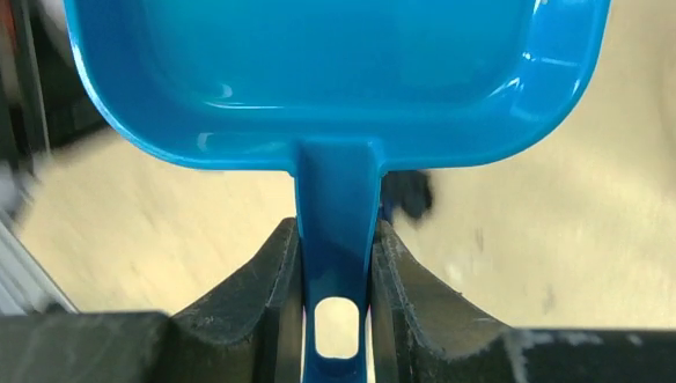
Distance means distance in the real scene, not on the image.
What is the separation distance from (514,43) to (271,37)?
0.206 feet

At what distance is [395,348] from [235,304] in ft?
0.092

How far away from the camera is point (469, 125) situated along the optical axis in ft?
0.421

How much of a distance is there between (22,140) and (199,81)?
171 mm

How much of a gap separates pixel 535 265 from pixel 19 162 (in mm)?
362

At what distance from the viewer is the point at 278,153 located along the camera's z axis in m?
0.121

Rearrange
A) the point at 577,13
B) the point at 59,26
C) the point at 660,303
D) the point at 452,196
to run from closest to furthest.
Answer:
the point at 577,13
the point at 59,26
the point at 660,303
the point at 452,196

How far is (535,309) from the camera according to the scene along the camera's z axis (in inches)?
15.81

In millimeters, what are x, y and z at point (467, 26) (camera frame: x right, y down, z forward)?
(33, -42, 126)

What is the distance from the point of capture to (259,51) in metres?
0.129

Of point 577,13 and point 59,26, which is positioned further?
point 59,26

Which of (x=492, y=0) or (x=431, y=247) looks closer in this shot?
(x=492, y=0)

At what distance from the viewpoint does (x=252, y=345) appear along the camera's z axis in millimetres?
65

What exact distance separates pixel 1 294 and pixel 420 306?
0.789 metres

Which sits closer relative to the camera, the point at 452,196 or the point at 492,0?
the point at 492,0

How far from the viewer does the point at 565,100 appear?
4.51 inches

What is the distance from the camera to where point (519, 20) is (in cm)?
12.6

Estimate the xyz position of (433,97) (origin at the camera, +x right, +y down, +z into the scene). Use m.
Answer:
(0.025, -0.025, 0.133)

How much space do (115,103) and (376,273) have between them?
0.072 m

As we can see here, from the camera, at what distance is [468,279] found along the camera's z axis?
0.427 metres

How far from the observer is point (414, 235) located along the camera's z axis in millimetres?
452

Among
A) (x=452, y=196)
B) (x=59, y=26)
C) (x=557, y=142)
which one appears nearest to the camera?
(x=59, y=26)

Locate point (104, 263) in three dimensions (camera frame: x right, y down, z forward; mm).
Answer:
(-288, 88, 626)
